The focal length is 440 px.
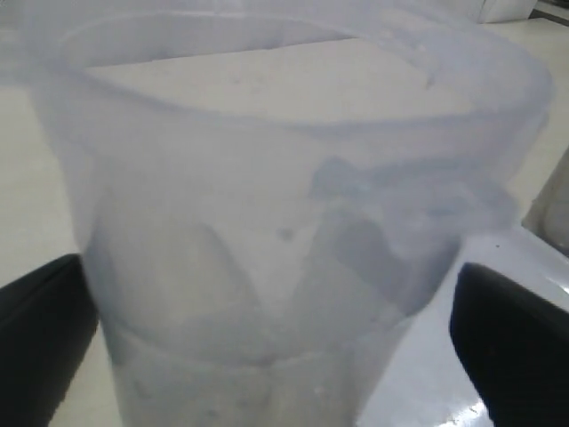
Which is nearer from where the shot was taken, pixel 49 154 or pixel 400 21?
pixel 49 154

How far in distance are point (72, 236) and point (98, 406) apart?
104 mm

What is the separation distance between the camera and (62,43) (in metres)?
0.406

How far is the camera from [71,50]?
40.9 centimetres

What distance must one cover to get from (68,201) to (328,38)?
44.0cm

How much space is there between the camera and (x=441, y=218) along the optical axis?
1.025ft

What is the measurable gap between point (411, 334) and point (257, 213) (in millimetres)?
118

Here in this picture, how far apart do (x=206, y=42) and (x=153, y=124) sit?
201mm

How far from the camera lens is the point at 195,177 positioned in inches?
11.92

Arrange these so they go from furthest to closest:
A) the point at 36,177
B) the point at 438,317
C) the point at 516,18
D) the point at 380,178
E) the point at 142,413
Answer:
the point at 516,18
the point at 380,178
the point at 36,177
the point at 438,317
the point at 142,413

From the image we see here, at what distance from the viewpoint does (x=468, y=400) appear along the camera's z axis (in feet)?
0.663

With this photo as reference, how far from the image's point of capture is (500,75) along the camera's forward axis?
590 millimetres

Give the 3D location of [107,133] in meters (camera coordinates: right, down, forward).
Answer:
(-0.132, -0.044, 0.330)

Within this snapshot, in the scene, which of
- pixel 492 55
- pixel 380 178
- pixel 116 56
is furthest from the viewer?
pixel 492 55

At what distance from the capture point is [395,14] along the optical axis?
655 millimetres

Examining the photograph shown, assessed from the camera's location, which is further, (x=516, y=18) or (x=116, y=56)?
(x=516, y=18)

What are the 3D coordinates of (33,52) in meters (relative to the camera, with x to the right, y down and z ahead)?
(-0.221, -0.125, 0.391)

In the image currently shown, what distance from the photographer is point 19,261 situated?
0.228 meters

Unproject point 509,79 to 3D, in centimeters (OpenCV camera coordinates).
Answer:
(29.8, -14.9, 58.1)

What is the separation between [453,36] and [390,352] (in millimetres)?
619

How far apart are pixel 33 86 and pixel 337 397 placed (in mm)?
345

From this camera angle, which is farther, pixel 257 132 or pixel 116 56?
pixel 116 56

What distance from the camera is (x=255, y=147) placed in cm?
34.4
